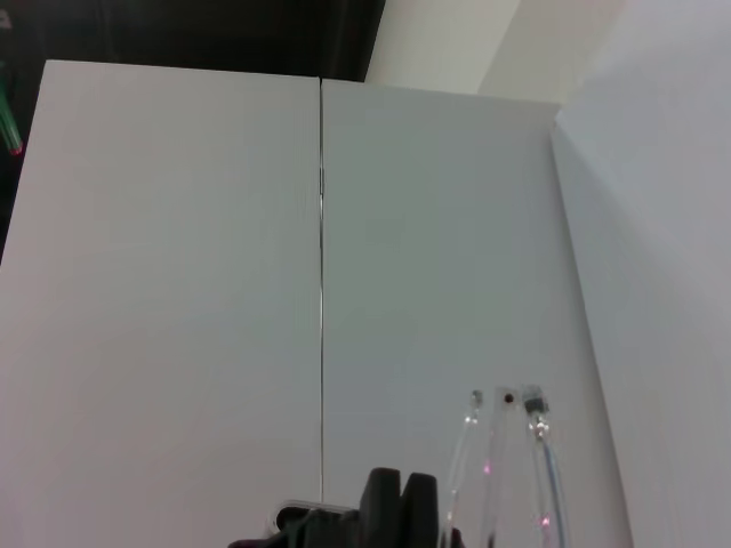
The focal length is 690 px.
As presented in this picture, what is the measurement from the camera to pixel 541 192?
1050 mm

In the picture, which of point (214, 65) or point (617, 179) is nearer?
point (617, 179)

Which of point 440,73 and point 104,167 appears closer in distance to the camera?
point 104,167

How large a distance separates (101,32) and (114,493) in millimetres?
3333

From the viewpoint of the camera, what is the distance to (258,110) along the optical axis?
1.017m

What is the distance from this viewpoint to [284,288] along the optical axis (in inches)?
36.02

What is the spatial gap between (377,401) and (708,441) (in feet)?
1.228

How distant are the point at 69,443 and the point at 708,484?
0.693 meters

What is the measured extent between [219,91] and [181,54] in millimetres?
2980

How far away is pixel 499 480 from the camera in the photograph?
33.92 inches

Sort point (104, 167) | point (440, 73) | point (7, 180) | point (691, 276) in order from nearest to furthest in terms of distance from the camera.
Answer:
point (691, 276) → point (104, 167) → point (440, 73) → point (7, 180)

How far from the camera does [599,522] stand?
0.865 meters

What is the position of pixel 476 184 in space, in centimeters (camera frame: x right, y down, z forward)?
(15.5, -13.7, 103.5)

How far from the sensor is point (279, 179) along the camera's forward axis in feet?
3.211

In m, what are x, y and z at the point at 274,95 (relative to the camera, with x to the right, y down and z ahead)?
(-0.146, -0.269, 1.031)

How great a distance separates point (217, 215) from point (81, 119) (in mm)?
233

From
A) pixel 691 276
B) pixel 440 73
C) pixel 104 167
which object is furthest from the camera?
pixel 440 73

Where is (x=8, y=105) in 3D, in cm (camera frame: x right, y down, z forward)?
(-181.2, -84.8, 347.1)

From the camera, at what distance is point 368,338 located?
908 millimetres

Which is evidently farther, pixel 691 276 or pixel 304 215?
pixel 304 215

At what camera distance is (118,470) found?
31.04 inches

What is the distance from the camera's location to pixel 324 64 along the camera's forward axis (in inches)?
154.06

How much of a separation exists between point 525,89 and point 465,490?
3.823 feet
